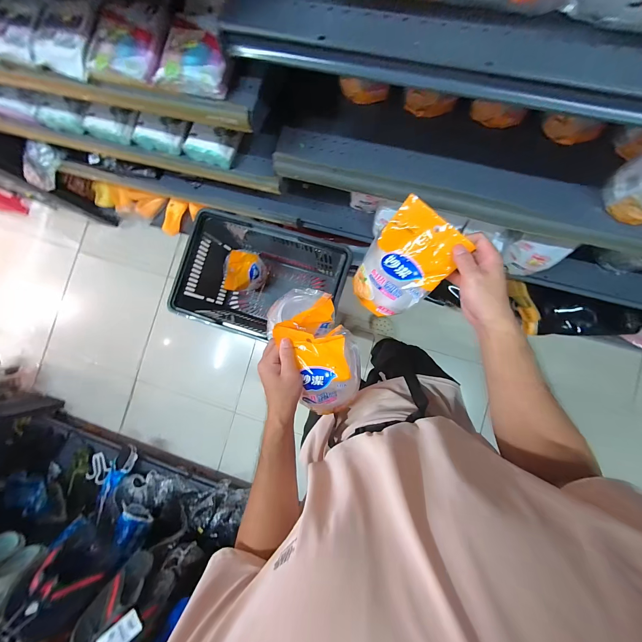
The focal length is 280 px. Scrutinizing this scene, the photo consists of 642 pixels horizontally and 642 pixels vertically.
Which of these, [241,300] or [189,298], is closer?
[189,298]

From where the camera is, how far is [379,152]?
0.668 meters

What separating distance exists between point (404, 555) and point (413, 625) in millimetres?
42

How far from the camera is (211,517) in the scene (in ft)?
4.413

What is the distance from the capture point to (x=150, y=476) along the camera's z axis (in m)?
1.445

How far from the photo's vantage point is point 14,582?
943mm

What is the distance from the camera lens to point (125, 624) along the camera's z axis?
835mm

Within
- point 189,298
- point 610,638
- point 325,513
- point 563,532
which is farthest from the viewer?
point 189,298

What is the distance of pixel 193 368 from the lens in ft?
6.307

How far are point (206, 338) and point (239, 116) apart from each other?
5.219ft

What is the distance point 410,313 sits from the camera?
5.356ft

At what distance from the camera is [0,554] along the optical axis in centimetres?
97.4

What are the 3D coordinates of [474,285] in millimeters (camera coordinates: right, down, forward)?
(209, -48, 382)

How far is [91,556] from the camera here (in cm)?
98.6

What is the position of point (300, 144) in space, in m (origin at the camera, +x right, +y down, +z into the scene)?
(-0.051, -0.432, 0.686)

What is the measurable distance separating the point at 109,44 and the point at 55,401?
7.296 ft

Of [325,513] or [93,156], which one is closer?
[325,513]

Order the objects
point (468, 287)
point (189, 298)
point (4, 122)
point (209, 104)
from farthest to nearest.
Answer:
point (4, 122) > point (189, 298) > point (209, 104) > point (468, 287)

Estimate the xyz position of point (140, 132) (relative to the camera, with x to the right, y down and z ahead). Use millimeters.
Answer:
(-524, -547, 814)

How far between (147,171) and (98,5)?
651mm

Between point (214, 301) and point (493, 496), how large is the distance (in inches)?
38.34

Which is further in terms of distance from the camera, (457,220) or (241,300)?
(241,300)

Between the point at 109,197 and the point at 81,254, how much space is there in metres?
0.671
